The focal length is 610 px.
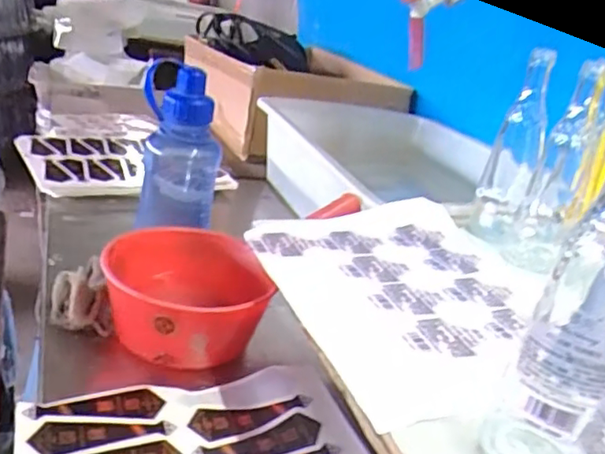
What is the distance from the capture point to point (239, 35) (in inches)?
72.44

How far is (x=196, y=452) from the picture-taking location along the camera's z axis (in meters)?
0.484

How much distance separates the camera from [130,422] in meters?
0.500

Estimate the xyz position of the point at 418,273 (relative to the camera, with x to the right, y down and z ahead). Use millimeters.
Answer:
(114, 46, 597)

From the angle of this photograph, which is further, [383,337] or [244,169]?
[244,169]

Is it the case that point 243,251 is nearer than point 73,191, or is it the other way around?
point 243,251

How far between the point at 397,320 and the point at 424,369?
0.066 m

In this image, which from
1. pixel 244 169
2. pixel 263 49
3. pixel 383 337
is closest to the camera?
pixel 383 337

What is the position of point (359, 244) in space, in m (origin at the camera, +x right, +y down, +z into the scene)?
(0.061, 0.019, 0.649)

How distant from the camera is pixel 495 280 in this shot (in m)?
0.604

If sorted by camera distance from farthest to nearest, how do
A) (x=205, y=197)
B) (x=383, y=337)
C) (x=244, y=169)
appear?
(x=244, y=169) > (x=205, y=197) > (x=383, y=337)

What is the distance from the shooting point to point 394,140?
129.1 centimetres

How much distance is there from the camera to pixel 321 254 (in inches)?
24.01

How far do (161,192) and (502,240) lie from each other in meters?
0.455

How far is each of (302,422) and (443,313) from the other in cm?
15.5

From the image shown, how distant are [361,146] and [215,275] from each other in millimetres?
700

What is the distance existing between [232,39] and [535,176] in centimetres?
137.8

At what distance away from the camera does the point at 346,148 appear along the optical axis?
49.51 inches

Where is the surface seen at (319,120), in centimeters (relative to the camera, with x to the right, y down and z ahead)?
(3.5, -22.0, 125.1)

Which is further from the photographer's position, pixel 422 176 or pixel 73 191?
pixel 422 176

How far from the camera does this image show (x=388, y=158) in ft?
4.219

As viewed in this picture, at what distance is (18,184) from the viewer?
237.1 cm

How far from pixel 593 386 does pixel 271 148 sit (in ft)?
2.760
